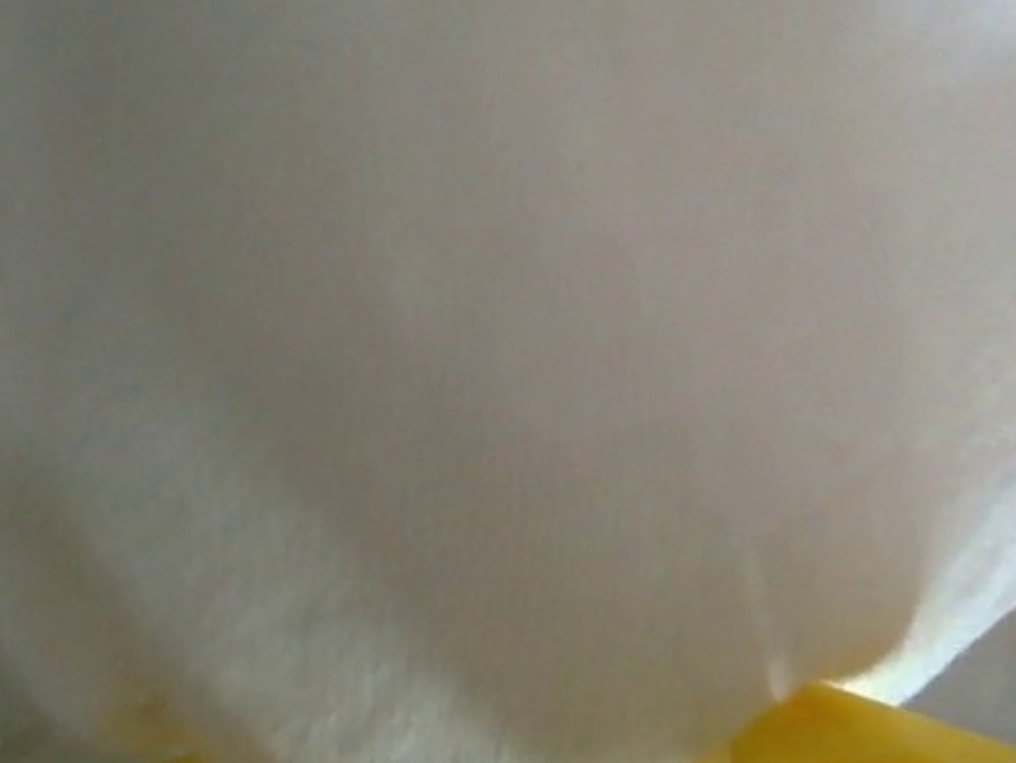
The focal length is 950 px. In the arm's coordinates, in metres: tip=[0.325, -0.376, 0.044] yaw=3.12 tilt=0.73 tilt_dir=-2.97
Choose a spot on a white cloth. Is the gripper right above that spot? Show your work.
White cloth: at (546, 249)
Spot straight below the gripper: (587, 707)
Offset right in the image ≈ 0.014 m (as if seen from straight overhead; perspective puts the point's pixel left of the landing spot)
Offset up in the image ≈ 0.040 m
Image right, in the arm's axes = (cos(yaw), sin(yaw)) = (cos(3.12), sin(3.12)) = (-1.000, 0.022)
Image up, in the arm's axes = (-sin(yaw), cos(yaw)) = (-0.022, -1.000)
Move = offset right · image right + offset up · image up = 0.014 · (-1.000, 0.022) + 0.040 · (-0.022, -1.000) = (-0.015, -0.040) m
Target = tip + move = (0.325, -0.376) + (-0.015, -0.040) = (0.310, -0.416) m
Distance to move = √((-0.015)² + (-0.040)²) = 0.043 m
Lined up (within 0.02 m)? 0.043 ≥ 0.02, so no
